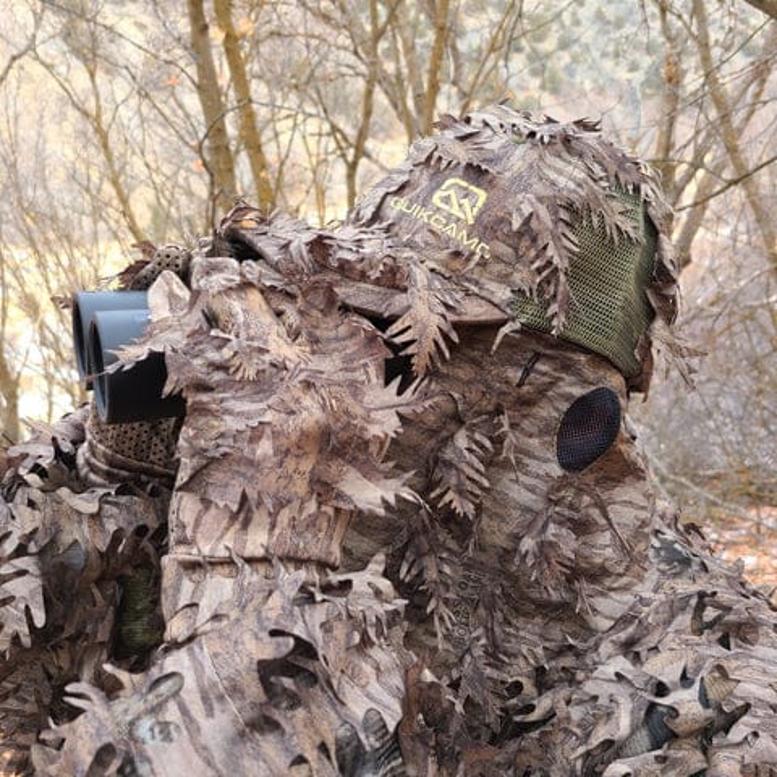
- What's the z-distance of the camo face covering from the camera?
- Approx. 99.1 cm.
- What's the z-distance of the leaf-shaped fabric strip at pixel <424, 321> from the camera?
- Approx. 92.2 cm.
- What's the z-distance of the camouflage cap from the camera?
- Approx. 96.7 cm.
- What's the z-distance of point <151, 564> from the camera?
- Approx. 96.3 cm.
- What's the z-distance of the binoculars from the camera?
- Approx. 90.5 cm.
